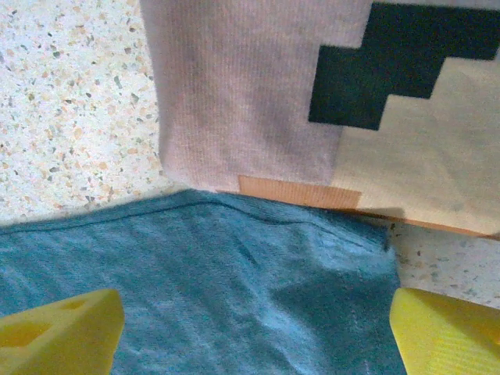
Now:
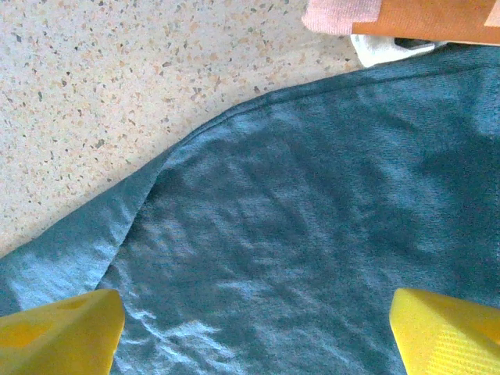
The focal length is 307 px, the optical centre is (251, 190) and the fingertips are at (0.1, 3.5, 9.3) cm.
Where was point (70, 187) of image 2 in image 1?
out of view
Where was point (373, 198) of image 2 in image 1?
[247, 311]
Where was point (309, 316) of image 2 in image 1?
out of view
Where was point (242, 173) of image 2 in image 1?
[116, 282]
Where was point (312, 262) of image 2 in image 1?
[200, 369]
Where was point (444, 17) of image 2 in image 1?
[312, 198]
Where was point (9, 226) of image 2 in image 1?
out of view
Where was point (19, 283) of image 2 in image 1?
out of view
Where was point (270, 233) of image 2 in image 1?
[154, 341]
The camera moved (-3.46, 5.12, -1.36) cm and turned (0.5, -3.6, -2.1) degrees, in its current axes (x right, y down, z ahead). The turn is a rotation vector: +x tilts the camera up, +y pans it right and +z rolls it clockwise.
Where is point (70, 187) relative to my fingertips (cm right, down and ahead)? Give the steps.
Match in image 1: out of view, so can't triangulate
Depth ≈ 18.8 cm
Right of the camera = (x − centre x) × depth / focal length = (70 − 251) × 18.8 / 307 = -11.1 cm
Down from the camera = (y − centre y) × depth / focal length = (187 − 190) × 18.8 / 307 = -0.2 cm
From the fingertips = (right, down, depth) − fingertips = (-11.1, -0.2, 18.8) − (0.1, 3.5, 9.3) = (-11.2, -3.7, 9.5) cm
Between the fingers? no
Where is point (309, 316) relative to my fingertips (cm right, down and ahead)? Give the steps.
Match in image 1: out of view, so can't triangulate
Depth ≈ 16.3 cm
Right of the camera = (x − centre x) × depth / focal length = (309 − 251) × 16.3 / 307 = 3.1 cm
Down from the camera = (y − centre y) × depth / focal length = (316 − 190) × 16.3 / 307 = 6.7 cm
From the fingertips = (right, down, depth) − fingertips = (3.1, 6.7, 16.3) − (0.1, 3.5, 9.3) = (3.0, 3.2, 7.0) cm
Between the fingers? no
